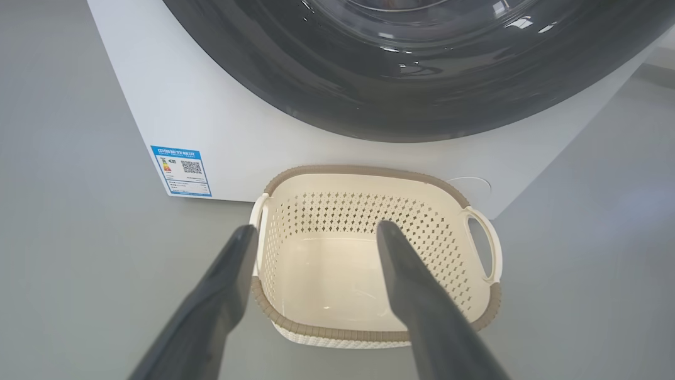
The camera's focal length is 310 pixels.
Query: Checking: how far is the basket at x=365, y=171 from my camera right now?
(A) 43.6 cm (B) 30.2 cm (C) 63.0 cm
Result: (A) 43.6 cm
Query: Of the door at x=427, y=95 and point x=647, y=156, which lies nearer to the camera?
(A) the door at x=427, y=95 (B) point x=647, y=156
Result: (A) the door at x=427, y=95
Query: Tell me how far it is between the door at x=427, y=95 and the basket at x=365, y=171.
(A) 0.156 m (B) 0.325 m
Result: (A) 0.156 m
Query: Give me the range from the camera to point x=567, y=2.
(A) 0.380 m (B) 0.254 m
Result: (B) 0.254 m
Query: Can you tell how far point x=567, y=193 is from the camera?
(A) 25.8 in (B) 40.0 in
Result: (A) 25.8 in
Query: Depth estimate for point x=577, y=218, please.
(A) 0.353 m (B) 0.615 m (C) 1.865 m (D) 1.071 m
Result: (B) 0.615 m
